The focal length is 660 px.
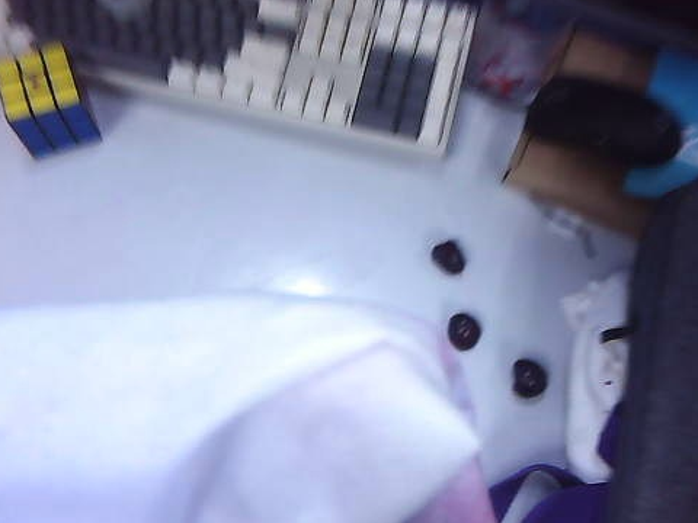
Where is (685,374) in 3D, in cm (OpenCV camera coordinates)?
(22.0, 7.4, 43.2)

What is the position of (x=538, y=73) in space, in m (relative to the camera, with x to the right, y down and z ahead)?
(0.172, -0.171, 0.593)

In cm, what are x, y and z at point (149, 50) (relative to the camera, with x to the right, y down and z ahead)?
(-17.4, -18.5, 58.0)

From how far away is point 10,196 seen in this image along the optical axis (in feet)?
1.844

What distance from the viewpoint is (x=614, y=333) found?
1.543 ft

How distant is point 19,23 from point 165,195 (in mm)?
202

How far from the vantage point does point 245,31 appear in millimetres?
583

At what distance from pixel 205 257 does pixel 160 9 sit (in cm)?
23.0

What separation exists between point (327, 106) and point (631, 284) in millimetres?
285

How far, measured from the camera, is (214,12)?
1.928 ft

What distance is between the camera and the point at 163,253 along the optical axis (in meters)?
0.549

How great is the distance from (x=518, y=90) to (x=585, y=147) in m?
0.089

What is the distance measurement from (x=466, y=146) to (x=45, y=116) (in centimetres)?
35.6

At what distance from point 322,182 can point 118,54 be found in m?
0.208

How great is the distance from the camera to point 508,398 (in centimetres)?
52.0

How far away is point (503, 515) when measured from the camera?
0.479m

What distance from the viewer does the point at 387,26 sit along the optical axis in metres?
0.581

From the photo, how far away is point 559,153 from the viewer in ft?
1.884
